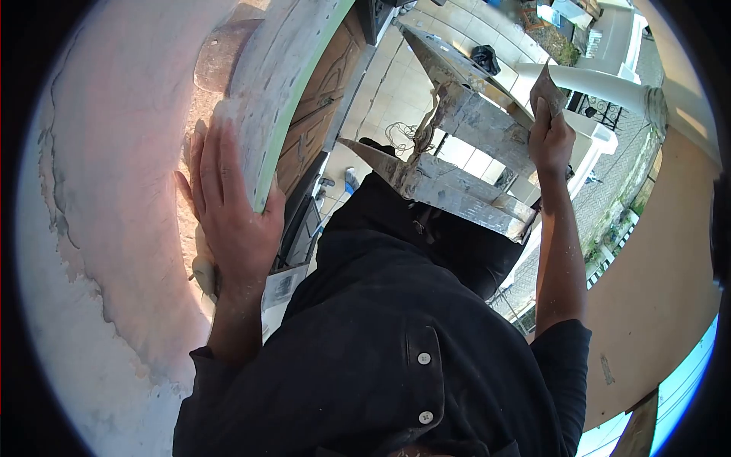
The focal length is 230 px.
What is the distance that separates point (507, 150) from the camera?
1.013 feet

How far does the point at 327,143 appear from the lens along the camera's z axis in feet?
8.525

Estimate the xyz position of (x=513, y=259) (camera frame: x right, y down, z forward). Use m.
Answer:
(0.342, 0.073, 0.492)

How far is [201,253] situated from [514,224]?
520 millimetres

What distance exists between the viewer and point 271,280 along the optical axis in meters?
1.213

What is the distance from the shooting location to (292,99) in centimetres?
18.9

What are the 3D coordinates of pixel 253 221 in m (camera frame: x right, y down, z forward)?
(-0.115, -0.007, 0.204)

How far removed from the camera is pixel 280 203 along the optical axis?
0.822 ft

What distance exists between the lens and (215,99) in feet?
0.550

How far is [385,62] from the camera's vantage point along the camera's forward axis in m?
2.060

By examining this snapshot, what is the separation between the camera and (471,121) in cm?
28.8

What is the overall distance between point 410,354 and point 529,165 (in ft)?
1.140

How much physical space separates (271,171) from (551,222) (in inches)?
15.41

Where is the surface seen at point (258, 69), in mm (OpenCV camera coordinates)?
(-109, -151, 163)

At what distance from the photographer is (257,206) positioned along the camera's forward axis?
0.772 feet
